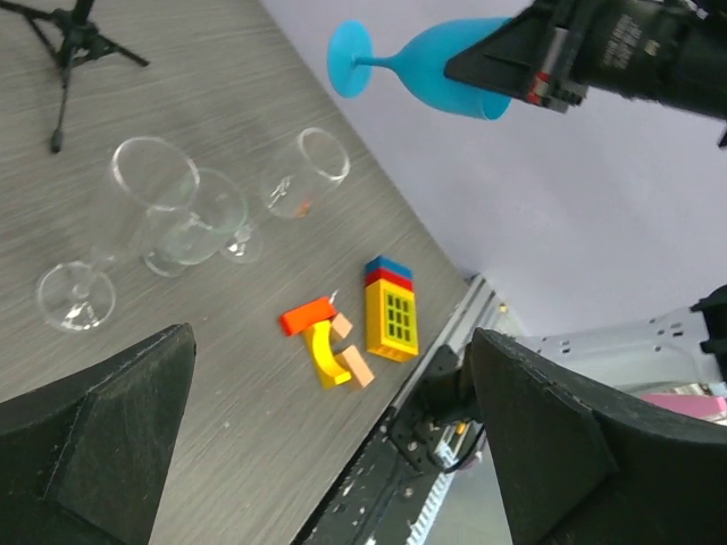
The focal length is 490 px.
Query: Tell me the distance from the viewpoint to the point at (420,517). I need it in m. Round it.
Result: 0.59
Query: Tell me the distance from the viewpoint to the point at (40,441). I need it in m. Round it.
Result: 0.07
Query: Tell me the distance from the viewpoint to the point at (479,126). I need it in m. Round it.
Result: 0.78
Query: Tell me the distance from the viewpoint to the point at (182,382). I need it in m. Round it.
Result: 0.14
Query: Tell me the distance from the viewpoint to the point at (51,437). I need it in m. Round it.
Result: 0.07
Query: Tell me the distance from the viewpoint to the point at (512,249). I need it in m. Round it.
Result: 0.85
